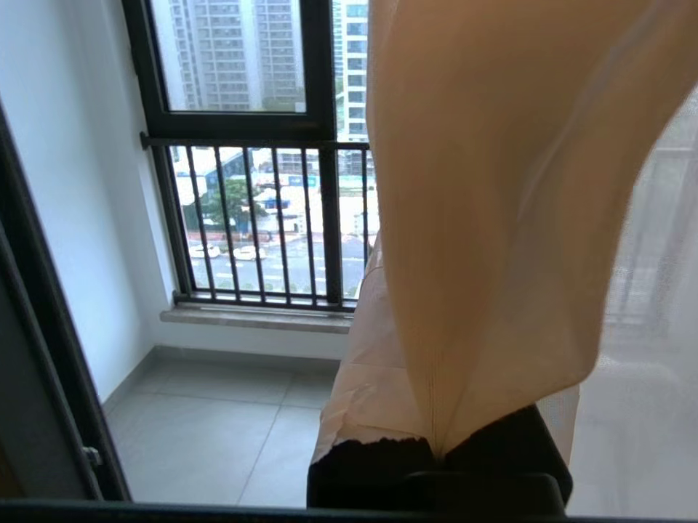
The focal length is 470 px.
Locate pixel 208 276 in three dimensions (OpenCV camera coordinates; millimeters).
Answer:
(-679, 74, 2301)

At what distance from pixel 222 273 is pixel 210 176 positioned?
47.9 centimetres

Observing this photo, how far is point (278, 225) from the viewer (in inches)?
83.83

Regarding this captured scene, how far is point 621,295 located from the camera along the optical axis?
2.021 metres

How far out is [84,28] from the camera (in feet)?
5.735

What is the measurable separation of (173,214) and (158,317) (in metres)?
0.511

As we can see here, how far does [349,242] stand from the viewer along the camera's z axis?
2111 mm

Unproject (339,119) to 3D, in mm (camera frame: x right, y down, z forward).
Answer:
(-37, -568, 1880)

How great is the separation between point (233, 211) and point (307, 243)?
0.360 metres

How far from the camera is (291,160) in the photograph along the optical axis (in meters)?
1.983

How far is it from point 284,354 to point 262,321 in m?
0.220

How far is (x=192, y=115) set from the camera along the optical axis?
6.397ft

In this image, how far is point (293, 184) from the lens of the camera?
2033 millimetres

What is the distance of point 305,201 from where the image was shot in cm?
205.9
